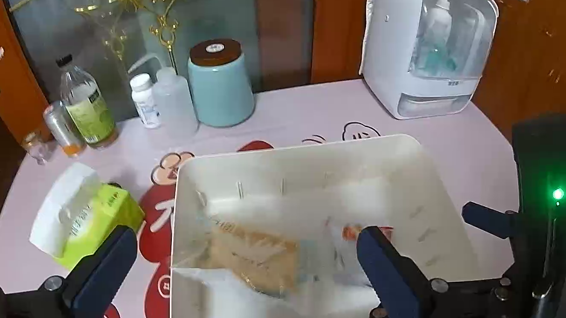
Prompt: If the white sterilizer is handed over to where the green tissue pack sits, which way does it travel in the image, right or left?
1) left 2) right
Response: 1)

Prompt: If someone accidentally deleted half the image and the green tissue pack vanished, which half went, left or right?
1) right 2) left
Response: 2)

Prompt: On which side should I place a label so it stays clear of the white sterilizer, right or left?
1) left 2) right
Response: 1)

